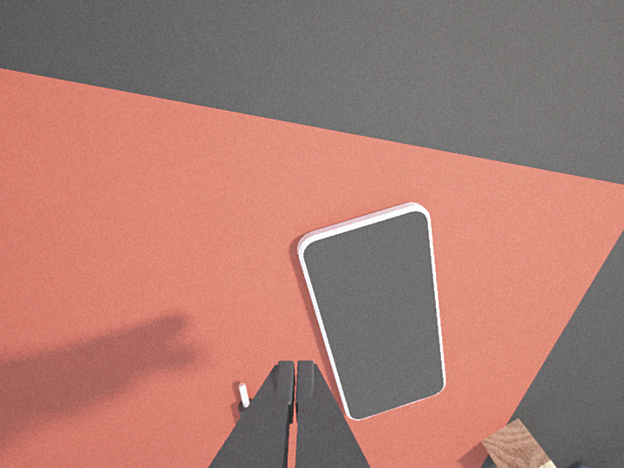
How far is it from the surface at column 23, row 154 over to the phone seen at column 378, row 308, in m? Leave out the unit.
0.182
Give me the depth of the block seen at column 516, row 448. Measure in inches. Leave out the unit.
11.3
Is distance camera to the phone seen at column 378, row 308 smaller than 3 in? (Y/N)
N
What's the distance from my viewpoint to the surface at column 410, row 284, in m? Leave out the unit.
0.209
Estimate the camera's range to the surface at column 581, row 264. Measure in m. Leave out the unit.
0.238
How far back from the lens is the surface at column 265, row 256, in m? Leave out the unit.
0.195
